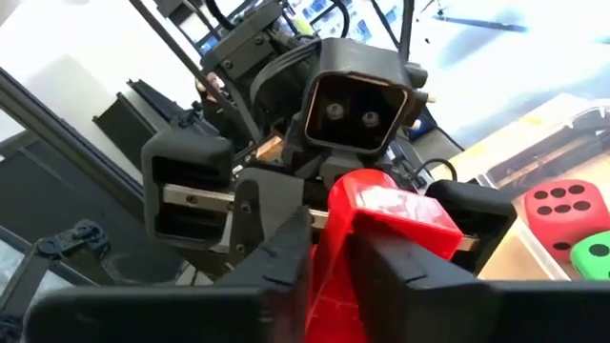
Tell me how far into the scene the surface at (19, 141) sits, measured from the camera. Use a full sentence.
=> The distance between the lens and the surface at (19, 141) is 240 centimeters.
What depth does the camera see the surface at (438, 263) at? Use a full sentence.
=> The range from the camera to the surface at (438, 263) is 6 centimeters.
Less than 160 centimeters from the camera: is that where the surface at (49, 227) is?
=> no
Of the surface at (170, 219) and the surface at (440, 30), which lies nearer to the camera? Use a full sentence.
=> Comparing how far the surface at (170, 219) and the surface at (440, 30) are from the camera, the nearer is the surface at (170, 219).
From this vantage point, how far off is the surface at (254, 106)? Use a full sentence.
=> Along the camera's viewing axis, the surface at (254, 106) is 21 centimeters out.
